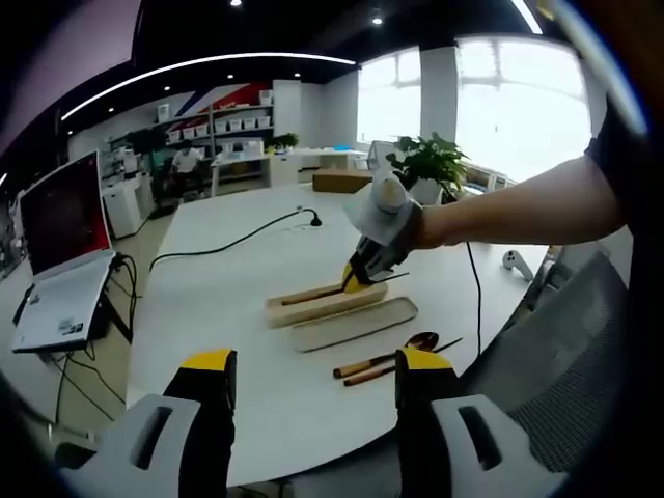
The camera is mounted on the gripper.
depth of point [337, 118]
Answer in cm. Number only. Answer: 418.6
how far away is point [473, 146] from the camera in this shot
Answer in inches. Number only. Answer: 74.9
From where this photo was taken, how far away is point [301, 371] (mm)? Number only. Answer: 284
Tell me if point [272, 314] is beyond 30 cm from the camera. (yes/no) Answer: Yes
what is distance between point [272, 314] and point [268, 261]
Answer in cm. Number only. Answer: 18.2
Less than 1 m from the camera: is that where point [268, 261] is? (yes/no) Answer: Yes
